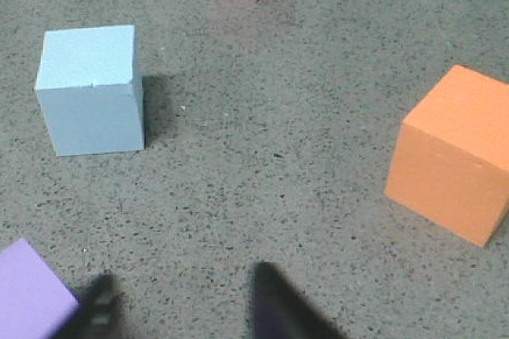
lateral correction for the orange cube @ x=474, y=139:
right
the orange cube @ x=474, y=139 offset from the gripper tips along pointing direction:
17.6 cm
